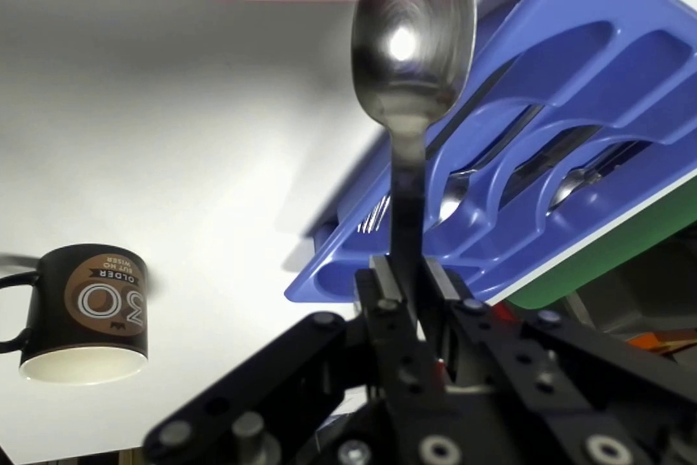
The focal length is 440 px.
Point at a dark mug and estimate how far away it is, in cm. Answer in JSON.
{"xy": [81, 341], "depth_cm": 31.6}
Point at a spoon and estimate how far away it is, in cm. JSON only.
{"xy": [417, 81], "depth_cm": 14.9}
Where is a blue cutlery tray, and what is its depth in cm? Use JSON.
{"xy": [626, 65], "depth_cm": 28.1}
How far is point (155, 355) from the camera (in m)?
0.594
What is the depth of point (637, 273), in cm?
152.6
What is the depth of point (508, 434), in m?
0.082
